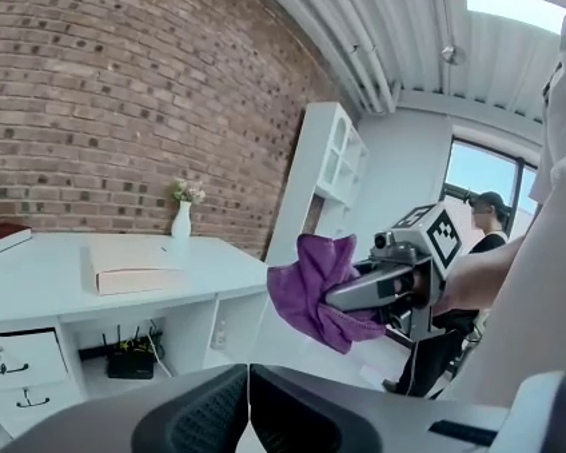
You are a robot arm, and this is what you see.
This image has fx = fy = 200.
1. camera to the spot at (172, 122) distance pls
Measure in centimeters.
~93.8 centimeters
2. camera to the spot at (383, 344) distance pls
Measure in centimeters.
~216.8 centimeters
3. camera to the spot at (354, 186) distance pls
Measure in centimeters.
~236.4 centimeters
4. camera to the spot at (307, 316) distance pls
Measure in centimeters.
~21.4 centimeters
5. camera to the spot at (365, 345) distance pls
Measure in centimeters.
~201.7 centimeters
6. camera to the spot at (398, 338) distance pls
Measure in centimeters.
~227.8 centimeters
